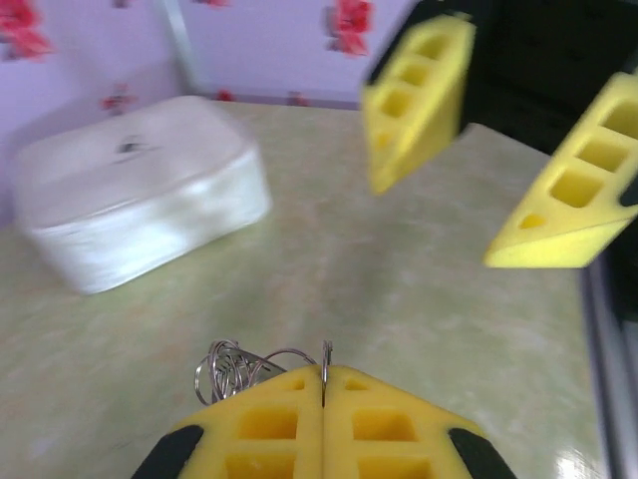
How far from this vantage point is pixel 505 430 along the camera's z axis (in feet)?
0.934

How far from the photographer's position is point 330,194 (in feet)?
1.721

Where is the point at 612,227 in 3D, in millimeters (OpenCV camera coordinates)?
(80, -3, 106)

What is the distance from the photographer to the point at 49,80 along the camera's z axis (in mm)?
585

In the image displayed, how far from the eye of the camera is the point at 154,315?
15.60 inches

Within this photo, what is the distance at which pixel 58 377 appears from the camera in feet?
1.155

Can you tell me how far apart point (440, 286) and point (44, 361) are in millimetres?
387

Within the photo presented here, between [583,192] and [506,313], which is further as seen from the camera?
[506,313]

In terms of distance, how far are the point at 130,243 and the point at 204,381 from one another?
0.171 m

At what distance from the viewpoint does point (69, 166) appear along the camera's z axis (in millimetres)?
451

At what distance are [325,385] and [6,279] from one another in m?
0.528

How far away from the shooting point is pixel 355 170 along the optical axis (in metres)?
0.561

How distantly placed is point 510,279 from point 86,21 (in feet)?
2.377

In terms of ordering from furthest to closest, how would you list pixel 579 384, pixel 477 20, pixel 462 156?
pixel 462 156 → pixel 579 384 → pixel 477 20

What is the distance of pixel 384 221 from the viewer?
47.2 centimetres

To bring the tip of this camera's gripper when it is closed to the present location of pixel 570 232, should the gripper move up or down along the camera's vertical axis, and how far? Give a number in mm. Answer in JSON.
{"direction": "up", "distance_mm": 32}

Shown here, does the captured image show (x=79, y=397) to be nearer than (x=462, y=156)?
Yes

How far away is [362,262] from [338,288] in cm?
4.4

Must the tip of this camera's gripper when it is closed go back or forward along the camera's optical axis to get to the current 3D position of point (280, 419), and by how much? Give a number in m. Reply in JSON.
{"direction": "back", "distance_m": 0.023}

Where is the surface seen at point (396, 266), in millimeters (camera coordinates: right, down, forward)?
(82, 29, 415)

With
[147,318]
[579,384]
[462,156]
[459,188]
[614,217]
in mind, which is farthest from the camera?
[462,156]

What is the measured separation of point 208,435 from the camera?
0.062 meters

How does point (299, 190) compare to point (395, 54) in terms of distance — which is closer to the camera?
point (395, 54)

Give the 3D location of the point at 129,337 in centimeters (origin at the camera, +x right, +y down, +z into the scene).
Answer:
(-18.4, 9.6, 37.8)

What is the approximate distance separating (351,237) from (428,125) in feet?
1.044

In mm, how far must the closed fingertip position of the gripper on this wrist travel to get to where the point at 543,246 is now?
72

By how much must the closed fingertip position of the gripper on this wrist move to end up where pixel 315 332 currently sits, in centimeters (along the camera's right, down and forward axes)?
(-0.4, 5.7, 26.8)
